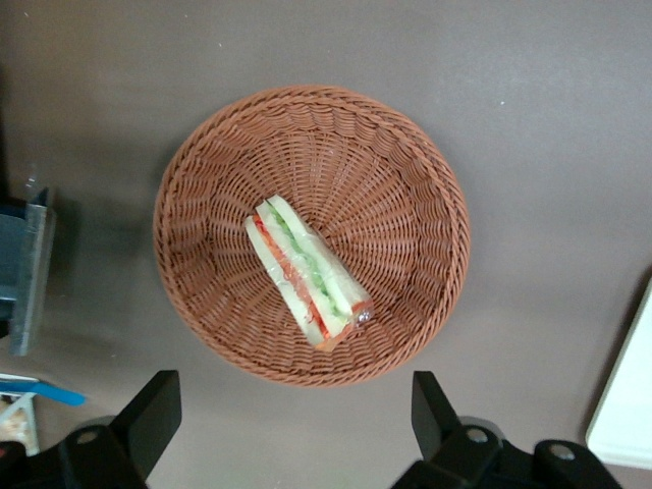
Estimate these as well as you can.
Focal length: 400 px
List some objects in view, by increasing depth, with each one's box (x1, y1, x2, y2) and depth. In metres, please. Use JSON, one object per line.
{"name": "wrapped sandwich", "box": [244, 196, 373, 351], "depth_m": 0.318}
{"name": "brown wicker basket", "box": [154, 86, 470, 386], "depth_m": 0.382}
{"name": "white plastic tray", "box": [587, 280, 652, 470], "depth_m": 0.466}

